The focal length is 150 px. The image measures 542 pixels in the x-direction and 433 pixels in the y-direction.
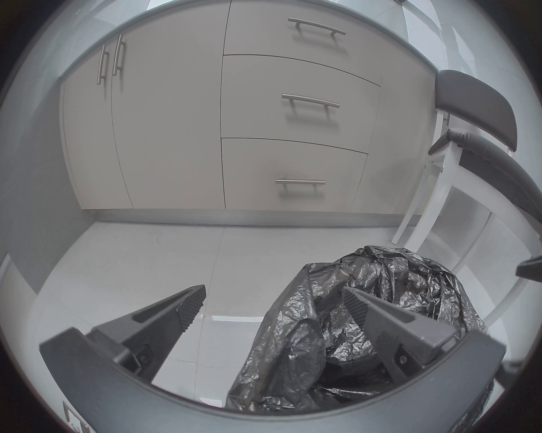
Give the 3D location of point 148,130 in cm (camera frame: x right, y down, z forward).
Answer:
(-35.0, -24.6, 30.2)

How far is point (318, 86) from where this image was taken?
289mm

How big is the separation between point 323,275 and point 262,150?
1.168 feet

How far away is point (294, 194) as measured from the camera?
1.506ft

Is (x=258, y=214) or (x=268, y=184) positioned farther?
(x=258, y=214)

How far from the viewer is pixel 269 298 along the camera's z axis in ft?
1.105

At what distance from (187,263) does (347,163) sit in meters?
0.583

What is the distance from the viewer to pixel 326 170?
1.388 ft

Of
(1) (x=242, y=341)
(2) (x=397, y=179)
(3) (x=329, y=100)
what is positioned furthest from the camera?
(2) (x=397, y=179)

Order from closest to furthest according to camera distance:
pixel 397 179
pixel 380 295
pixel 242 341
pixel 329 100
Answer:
pixel 380 295, pixel 242 341, pixel 329 100, pixel 397 179

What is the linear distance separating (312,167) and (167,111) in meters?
0.439

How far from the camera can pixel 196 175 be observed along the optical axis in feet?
1.302

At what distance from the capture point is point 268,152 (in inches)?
15.06

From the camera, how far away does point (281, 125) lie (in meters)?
0.344

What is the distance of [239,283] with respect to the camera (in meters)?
0.366

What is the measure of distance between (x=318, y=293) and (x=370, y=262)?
0.251ft

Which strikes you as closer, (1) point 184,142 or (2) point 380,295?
(2) point 380,295

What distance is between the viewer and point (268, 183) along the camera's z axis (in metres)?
0.433

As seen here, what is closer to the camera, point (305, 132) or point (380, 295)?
point (380, 295)

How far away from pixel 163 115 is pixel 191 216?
0.369 meters

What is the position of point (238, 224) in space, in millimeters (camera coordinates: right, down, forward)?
(-128, 30, 573)

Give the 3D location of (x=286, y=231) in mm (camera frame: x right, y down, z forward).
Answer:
(61, 58, 574)

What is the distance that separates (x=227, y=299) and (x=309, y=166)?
0.427 metres
